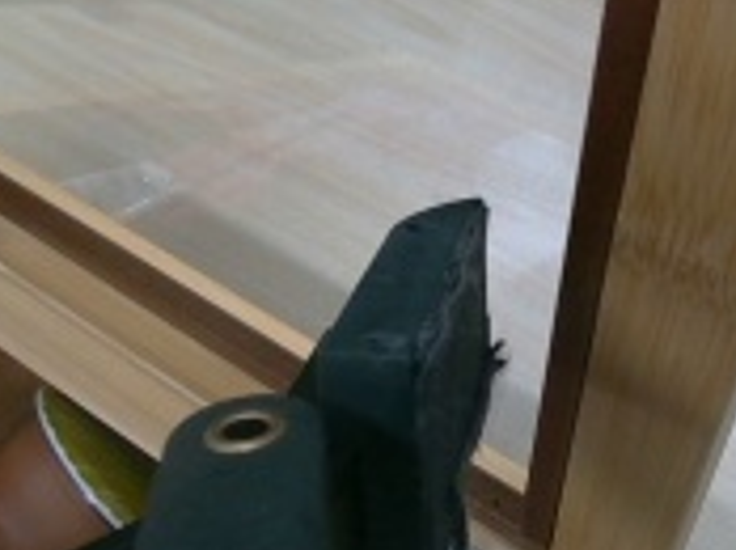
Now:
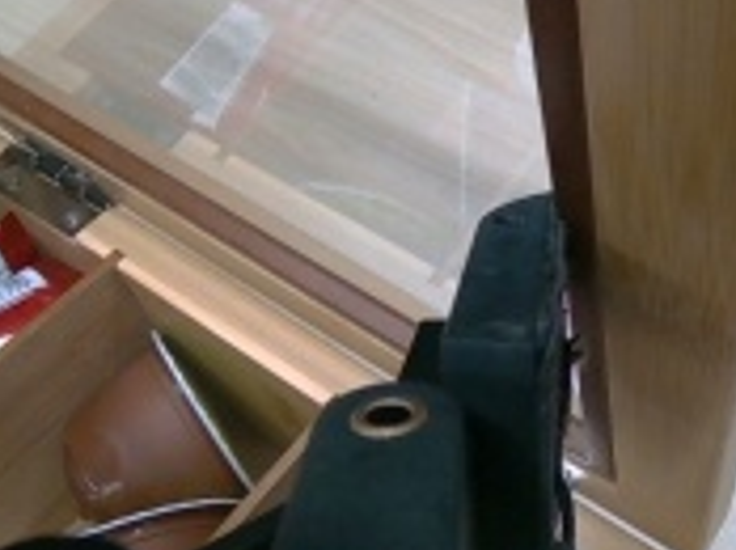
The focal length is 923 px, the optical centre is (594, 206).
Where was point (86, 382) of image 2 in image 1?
out of view
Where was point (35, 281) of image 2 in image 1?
out of view
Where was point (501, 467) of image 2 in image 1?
on the gripper
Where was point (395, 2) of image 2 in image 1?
out of view
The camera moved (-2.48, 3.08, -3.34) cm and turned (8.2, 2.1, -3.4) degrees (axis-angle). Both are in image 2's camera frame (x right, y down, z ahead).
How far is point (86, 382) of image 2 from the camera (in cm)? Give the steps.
Same point in image 1: out of view, so can't triangulate
Depth ≈ 21.9 cm
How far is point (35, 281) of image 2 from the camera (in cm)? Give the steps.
Same point in image 1: out of view, so can't triangulate
Depth ≈ 23.1 cm
